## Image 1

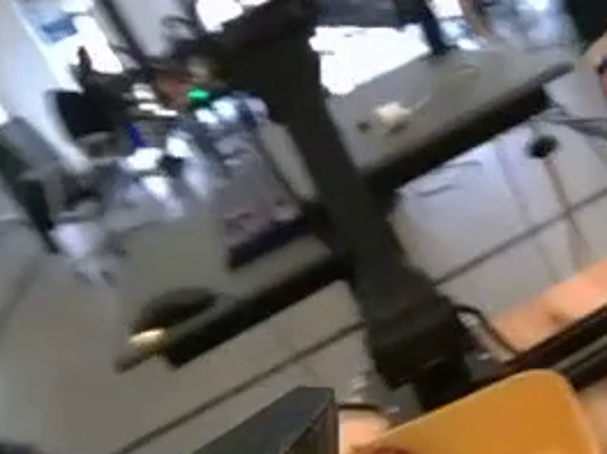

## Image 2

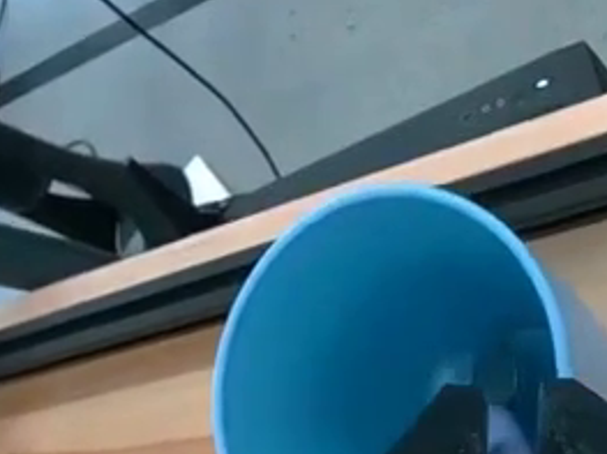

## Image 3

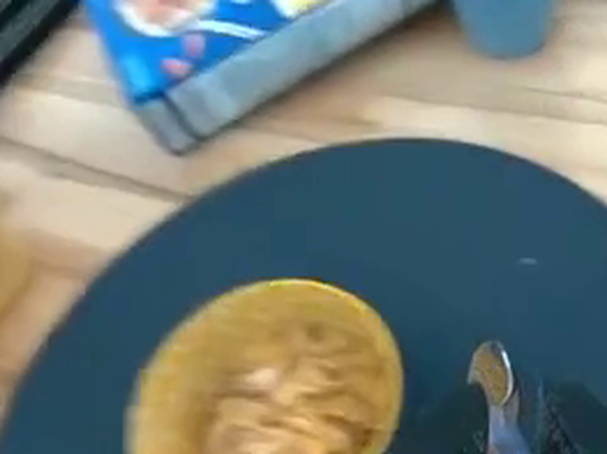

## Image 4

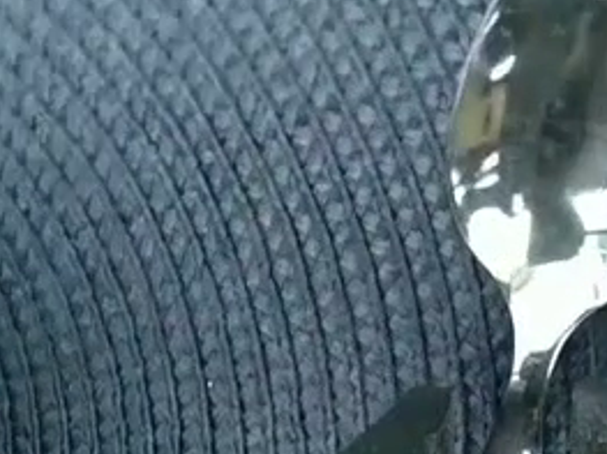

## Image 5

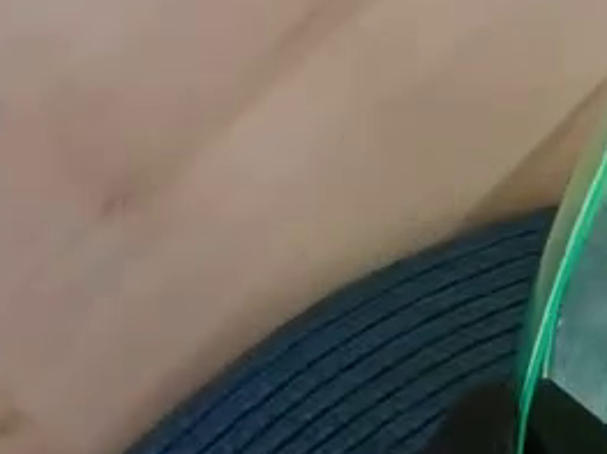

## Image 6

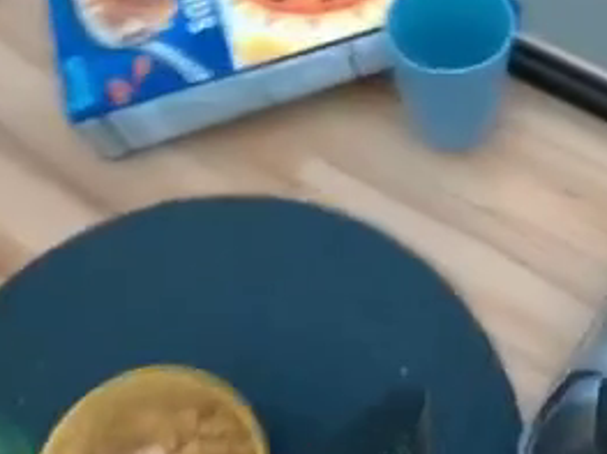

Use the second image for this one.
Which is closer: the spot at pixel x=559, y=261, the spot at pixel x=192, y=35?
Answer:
The spot at pixel x=559, y=261
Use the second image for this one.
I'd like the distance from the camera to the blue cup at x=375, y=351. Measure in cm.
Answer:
About 18.6cm
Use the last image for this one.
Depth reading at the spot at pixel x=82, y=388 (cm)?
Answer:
About 48.3cm
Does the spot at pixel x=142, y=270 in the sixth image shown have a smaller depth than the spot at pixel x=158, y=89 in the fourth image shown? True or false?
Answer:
False
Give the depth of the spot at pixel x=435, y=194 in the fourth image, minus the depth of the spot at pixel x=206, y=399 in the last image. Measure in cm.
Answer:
-31.3cm
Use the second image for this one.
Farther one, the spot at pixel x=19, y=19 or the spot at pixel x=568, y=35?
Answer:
The spot at pixel x=19, y=19
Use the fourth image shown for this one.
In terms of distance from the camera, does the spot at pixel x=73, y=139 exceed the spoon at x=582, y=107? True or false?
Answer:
True
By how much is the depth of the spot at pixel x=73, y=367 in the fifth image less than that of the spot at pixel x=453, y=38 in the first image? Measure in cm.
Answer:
139.0cm
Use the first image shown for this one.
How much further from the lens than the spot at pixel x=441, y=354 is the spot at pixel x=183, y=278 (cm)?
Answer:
About 57.8cm
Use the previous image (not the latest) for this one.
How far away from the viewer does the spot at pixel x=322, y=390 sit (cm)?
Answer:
About 14.5cm
